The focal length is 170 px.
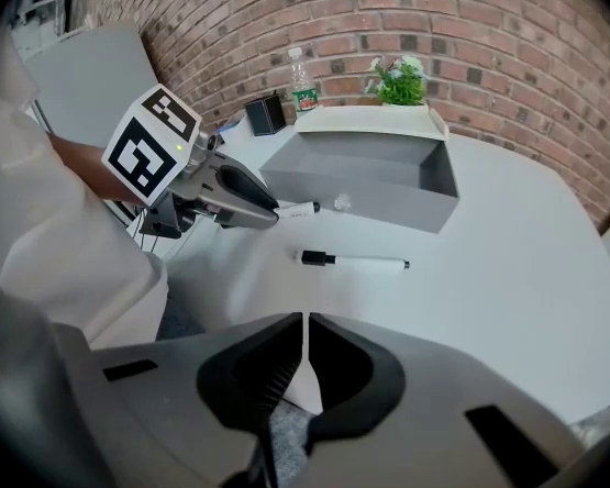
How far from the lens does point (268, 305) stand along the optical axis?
162 millimetres

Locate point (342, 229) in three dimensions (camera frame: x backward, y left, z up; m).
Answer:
(-0.197, -0.045, 0.018)

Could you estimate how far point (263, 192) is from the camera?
0.700 feet

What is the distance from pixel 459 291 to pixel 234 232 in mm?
285

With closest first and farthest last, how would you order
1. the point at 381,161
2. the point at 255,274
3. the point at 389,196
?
the point at 389,196 < the point at 255,274 < the point at 381,161

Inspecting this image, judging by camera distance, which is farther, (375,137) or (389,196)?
(375,137)

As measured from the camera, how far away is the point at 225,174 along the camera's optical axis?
0.185 metres

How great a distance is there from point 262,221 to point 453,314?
0.224 metres

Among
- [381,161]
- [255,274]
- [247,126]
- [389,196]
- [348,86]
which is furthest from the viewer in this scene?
[247,126]

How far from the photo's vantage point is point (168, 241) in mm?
265

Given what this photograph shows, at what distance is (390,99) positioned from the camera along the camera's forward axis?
267mm

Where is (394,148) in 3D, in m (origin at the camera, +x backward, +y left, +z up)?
(-0.225, -0.143, 0.153)

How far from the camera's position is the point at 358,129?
21.4 centimetres

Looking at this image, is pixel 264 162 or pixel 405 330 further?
pixel 264 162

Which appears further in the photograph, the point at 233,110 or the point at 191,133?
the point at 233,110

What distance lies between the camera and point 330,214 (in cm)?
21.5

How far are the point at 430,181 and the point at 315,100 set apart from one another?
0.361 m

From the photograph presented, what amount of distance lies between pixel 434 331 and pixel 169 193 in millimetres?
263

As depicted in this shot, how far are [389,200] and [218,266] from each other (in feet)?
0.728

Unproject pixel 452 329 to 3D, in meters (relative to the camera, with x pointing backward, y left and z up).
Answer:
(-0.108, -0.129, -0.077)

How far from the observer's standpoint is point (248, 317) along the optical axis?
15.8cm

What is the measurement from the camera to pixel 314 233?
20.2 cm

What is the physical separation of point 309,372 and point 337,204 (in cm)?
17.1
